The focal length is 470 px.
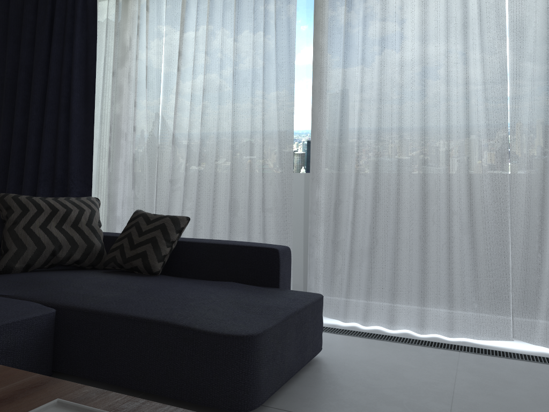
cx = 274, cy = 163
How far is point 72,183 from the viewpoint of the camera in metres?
3.82

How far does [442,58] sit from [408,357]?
5.53ft

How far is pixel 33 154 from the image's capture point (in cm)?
402

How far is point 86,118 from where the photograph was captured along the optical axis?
3.87 m

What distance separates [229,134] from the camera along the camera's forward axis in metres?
3.43

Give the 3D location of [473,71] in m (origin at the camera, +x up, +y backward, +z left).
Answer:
(0.53, -2.74, -1.15)

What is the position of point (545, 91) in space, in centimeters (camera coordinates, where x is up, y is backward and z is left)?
(38, -252, -144)

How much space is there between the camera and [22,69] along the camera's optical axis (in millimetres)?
4142

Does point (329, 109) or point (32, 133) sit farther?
point (32, 133)

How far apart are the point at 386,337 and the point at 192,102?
208cm

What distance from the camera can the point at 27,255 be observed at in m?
2.55

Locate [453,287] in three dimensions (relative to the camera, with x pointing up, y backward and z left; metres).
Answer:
(-0.69, -2.66, -1.01)

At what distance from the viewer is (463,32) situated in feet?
8.92

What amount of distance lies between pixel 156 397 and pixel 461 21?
8.15ft

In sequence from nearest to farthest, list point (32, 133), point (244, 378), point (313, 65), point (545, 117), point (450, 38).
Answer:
point (244, 378) < point (545, 117) < point (450, 38) < point (313, 65) < point (32, 133)

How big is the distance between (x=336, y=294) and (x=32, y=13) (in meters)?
3.54

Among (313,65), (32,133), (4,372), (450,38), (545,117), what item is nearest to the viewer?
(4,372)

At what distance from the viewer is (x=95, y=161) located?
12.8ft

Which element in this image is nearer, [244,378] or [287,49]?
[244,378]

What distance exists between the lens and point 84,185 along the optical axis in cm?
382

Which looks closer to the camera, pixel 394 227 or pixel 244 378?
pixel 244 378

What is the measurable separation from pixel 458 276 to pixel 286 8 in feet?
6.74

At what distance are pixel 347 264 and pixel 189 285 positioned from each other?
107cm
